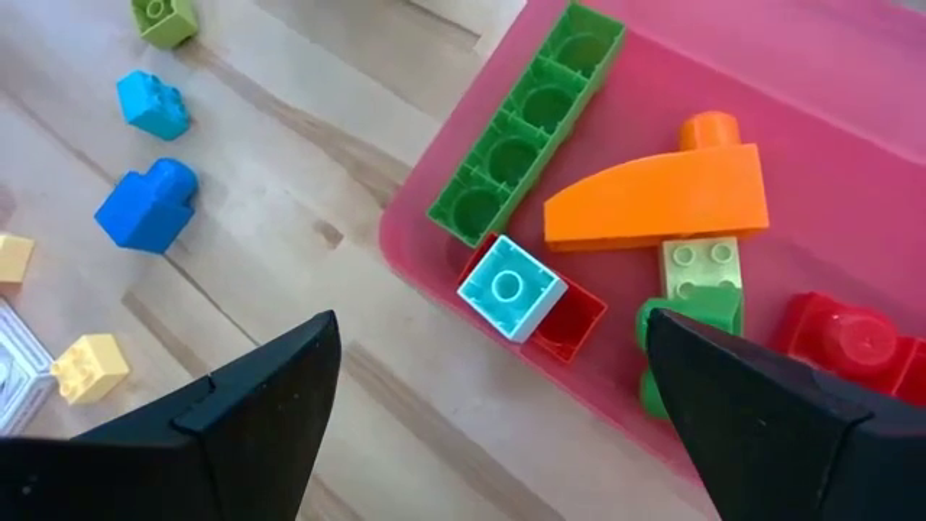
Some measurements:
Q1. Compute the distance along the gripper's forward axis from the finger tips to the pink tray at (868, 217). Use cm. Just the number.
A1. 11.7

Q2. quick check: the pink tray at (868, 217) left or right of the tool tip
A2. right

